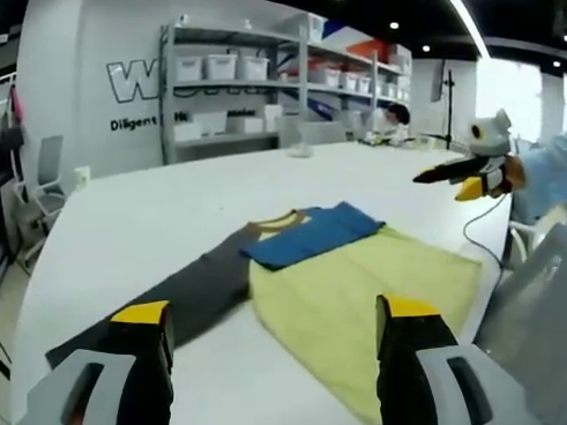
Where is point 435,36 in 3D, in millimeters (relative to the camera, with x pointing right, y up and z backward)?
(3315, 3599, -3414)

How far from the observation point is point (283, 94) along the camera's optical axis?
9.933 ft

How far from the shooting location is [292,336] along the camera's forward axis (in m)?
0.268

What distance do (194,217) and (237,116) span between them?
2593 mm

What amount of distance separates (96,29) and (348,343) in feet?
10.006

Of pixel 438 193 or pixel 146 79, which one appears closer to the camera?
pixel 438 193

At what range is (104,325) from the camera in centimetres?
23.8

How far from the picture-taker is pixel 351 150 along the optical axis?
4.474ft

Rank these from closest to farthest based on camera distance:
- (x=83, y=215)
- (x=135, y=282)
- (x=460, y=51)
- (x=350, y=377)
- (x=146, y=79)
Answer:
(x=350, y=377) → (x=135, y=282) → (x=83, y=215) → (x=146, y=79) → (x=460, y=51)

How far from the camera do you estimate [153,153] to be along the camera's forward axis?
7.791 feet

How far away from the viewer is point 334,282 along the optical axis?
0.360 meters

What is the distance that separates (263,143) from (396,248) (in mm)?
2816

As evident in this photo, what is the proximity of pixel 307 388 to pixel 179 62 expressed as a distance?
2338mm

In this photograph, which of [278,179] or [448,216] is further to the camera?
[278,179]

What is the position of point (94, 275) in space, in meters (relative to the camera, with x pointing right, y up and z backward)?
(-0.327, -0.120, -0.324)

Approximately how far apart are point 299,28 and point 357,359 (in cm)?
327.0

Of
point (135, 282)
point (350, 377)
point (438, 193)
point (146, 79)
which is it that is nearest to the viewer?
point (350, 377)

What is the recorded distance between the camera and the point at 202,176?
86.9 centimetres

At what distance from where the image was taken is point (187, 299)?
1.024 feet

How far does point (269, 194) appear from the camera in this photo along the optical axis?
2.301 ft

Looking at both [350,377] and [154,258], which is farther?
[154,258]

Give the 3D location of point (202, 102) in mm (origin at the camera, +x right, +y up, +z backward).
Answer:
(-934, 1256, -2508)

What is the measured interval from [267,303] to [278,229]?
210mm
